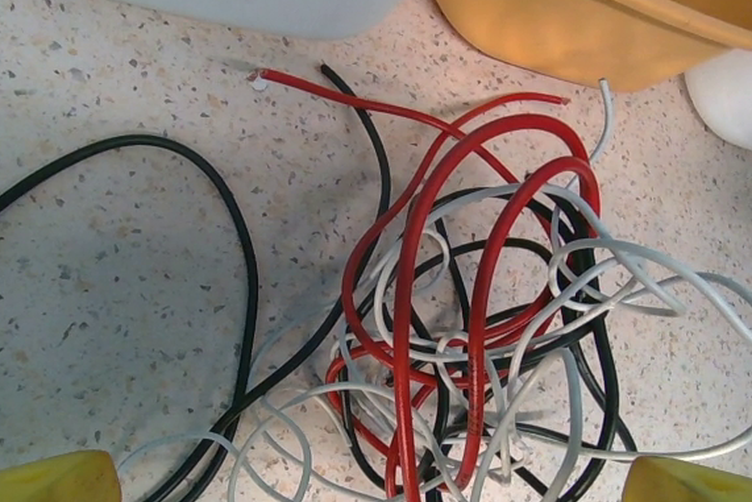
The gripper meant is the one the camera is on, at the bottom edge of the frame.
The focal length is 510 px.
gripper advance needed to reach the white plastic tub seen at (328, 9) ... 11 cm
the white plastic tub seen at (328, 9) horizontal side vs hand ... Left
